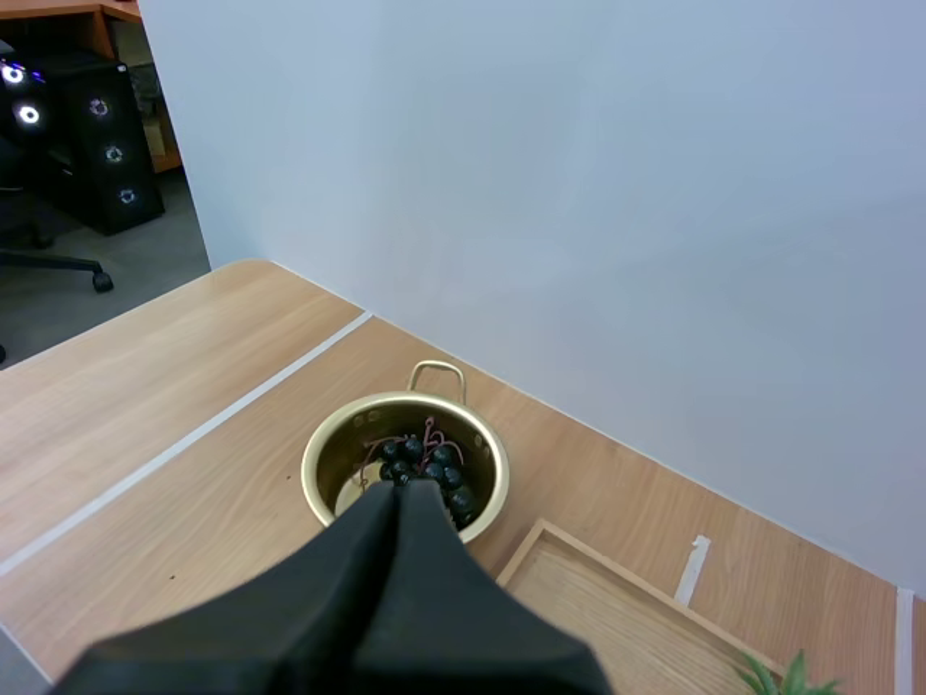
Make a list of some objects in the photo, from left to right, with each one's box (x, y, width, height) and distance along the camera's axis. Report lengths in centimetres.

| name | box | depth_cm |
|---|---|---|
| wooden desk | [0, 281, 896, 413] | 48.9 |
| black computer tower | [0, 51, 163, 182] | 186.7 |
| black office chair | [0, 136, 114, 226] | 177.4 |
| wooden desk | [0, 261, 360, 301] | 54.9 |
| gold metal pot | [301, 361, 208, 182] | 48.8 |
| wooden tray | [498, 520, 285, 175] | 42.7 |

